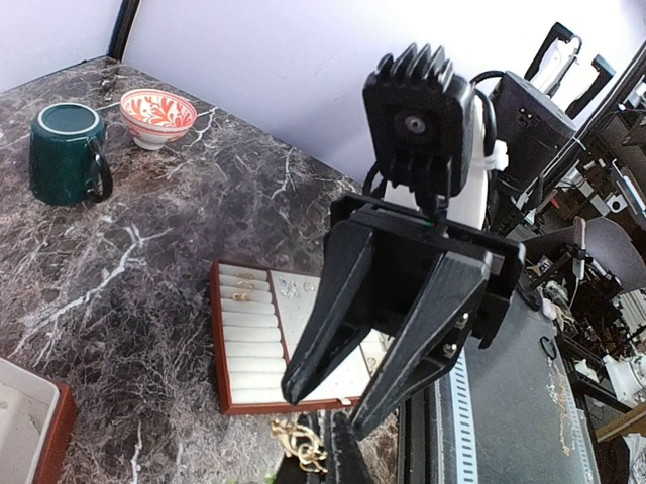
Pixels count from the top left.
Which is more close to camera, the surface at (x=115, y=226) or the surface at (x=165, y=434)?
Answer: The surface at (x=165, y=434).
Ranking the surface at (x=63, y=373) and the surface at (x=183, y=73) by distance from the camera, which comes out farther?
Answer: The surface at (x=183, y=73).
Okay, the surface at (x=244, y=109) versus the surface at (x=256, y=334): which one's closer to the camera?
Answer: The surface at (x=256, y=334).
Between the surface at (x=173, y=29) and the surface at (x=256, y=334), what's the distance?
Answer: 26.9 in.
